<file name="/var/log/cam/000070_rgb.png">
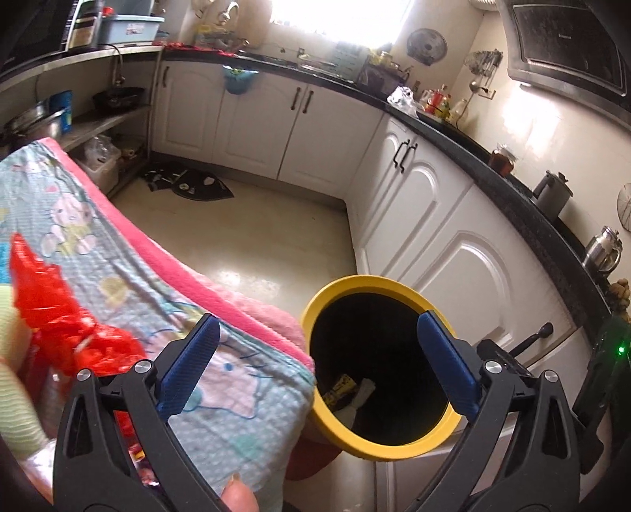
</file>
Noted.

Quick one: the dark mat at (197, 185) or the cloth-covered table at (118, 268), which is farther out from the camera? The dark mat
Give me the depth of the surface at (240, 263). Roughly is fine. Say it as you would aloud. Thirty-nine inches
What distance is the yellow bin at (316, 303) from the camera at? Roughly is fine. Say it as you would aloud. Twelve inches
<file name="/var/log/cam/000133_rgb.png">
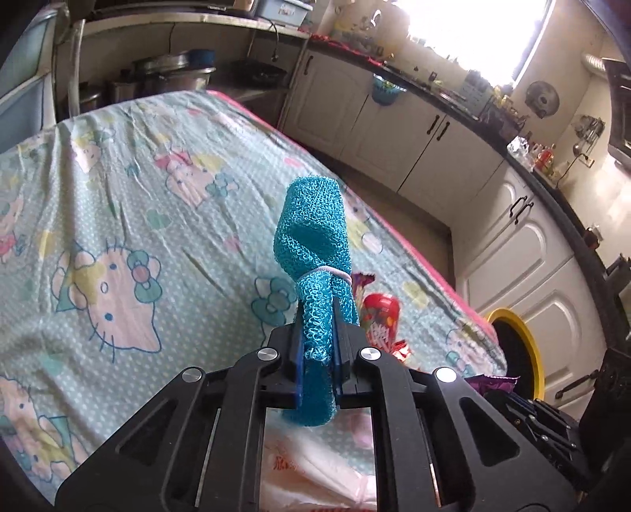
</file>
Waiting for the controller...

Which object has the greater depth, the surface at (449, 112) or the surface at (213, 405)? The surface at (449, 112)
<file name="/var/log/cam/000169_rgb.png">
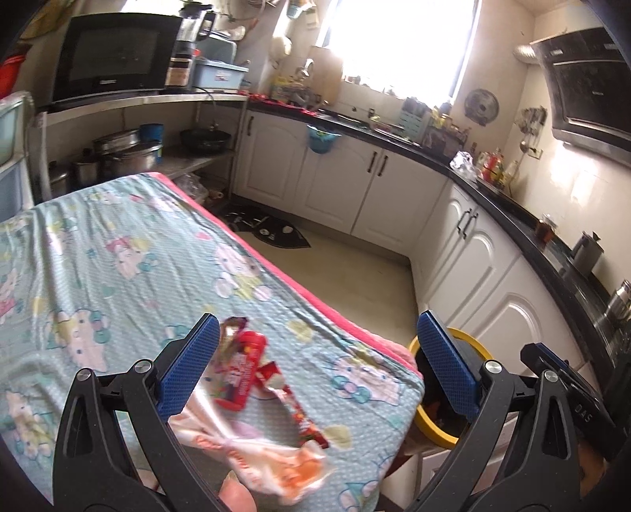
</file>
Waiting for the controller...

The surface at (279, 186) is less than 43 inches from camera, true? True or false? False
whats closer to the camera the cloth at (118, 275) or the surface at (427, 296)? The cloth at (118, 275)
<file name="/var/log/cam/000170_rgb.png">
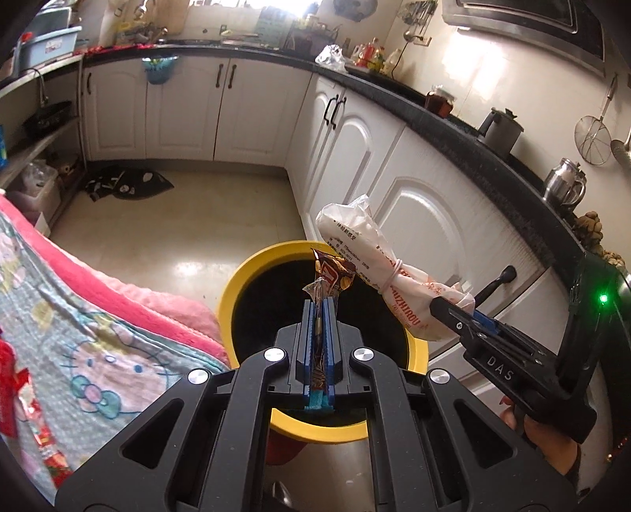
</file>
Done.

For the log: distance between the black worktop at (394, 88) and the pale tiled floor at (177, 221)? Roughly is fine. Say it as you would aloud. Forty-one inches
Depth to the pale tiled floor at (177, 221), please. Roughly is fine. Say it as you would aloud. Thirty-nine inches
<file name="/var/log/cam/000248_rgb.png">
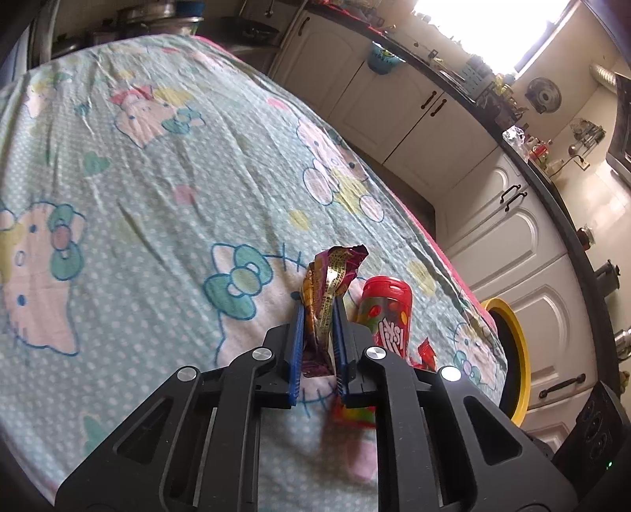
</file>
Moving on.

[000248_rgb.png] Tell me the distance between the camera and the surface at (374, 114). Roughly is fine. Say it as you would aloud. Forty-four inches
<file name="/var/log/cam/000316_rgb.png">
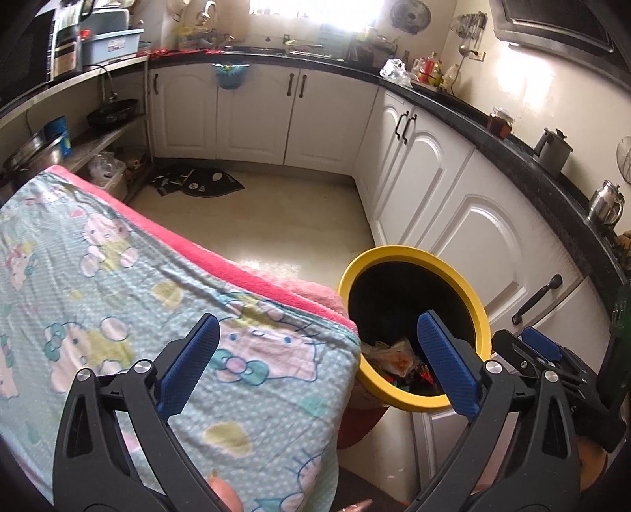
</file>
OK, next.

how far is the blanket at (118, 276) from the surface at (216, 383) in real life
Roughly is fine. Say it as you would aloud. Six inches
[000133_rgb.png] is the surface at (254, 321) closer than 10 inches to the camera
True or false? True
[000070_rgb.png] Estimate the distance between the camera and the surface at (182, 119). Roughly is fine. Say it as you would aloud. Forty-two inches
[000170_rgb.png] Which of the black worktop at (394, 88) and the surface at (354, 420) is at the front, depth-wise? The surface at (354, 420)
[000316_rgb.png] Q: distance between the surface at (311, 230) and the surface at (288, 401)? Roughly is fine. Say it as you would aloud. Forty-one inches
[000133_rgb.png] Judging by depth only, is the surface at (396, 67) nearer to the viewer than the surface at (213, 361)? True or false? False
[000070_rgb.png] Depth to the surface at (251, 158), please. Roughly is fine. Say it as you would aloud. Fifty inches
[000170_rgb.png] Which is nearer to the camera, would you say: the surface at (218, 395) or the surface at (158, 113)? The surface at (218, 395)
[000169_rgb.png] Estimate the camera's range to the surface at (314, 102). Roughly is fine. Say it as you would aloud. Sixty-one inches
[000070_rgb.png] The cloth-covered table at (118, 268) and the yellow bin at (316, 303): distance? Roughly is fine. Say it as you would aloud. Nine inches
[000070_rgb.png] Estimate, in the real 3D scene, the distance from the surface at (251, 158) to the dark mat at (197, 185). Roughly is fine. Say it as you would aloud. Thirteen inches
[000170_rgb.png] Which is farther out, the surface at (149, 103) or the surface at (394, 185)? The surface at (149, 103)
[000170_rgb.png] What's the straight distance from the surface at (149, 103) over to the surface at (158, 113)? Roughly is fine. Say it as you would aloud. Three inches
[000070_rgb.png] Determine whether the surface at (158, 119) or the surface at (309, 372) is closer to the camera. The surface at (309, 372)
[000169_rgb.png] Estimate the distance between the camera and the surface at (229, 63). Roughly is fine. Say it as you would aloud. Forty-two inches
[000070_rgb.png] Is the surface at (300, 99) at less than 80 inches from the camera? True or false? True
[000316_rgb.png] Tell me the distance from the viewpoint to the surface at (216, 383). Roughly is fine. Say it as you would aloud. Seven inches
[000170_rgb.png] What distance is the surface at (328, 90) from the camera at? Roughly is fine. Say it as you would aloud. Thirty-two inches
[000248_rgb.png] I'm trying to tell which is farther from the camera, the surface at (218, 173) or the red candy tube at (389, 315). The surface at (218, 173)
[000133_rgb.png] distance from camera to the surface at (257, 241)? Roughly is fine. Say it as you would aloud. Nine inches
